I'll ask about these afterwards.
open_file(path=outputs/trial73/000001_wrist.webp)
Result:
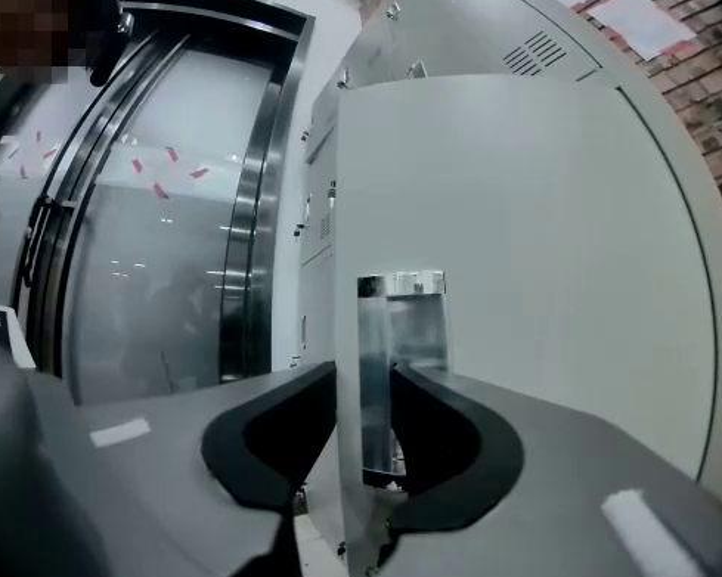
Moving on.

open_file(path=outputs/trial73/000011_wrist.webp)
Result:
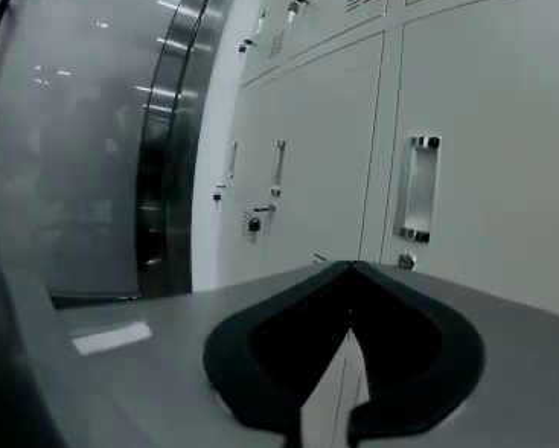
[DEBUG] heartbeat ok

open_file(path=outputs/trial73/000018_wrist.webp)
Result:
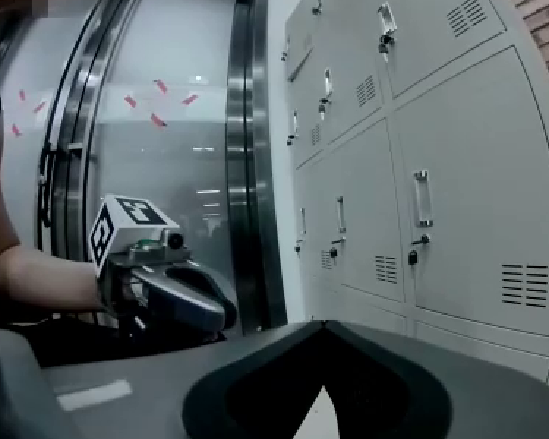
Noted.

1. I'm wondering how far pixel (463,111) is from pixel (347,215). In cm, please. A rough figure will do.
39
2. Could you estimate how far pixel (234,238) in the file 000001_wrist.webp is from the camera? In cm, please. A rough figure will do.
86
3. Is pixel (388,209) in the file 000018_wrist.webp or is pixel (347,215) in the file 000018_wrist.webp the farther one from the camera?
pixel (347,215) in the file 000018_wrist.webp
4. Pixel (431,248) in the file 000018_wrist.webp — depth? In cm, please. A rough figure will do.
33
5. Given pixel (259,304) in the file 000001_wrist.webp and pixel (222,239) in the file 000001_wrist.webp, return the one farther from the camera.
pixel (222,239) in the file 000001_wrist.webp
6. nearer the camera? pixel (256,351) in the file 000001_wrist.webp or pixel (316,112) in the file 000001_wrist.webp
pixel (256,351) in the file 000001_wrist.webp
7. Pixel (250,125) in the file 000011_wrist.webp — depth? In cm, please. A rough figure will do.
56
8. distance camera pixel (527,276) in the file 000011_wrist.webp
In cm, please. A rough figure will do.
11
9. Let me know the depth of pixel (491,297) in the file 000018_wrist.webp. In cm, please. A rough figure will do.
22
